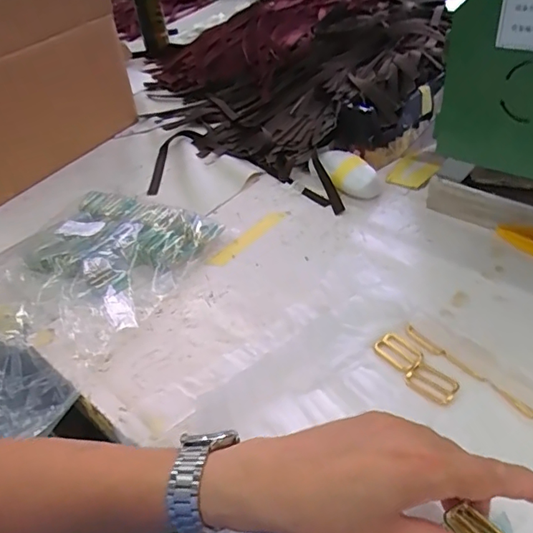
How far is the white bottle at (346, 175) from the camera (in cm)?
74.0
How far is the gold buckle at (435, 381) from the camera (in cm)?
46.8
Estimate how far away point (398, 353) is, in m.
0.497
